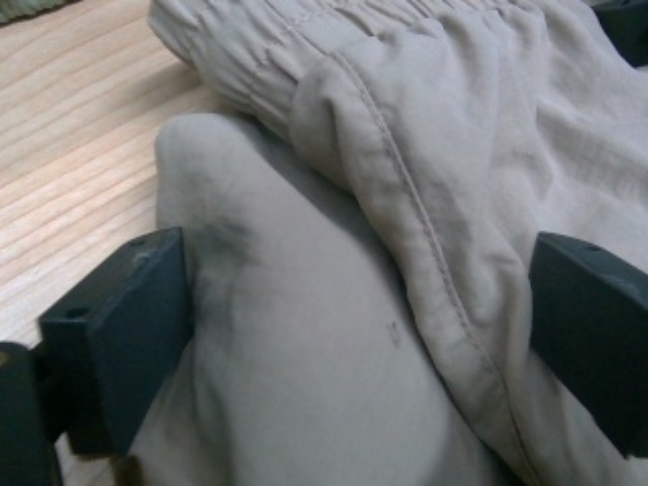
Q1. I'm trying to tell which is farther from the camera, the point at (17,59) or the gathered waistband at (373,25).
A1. point at (17,59)

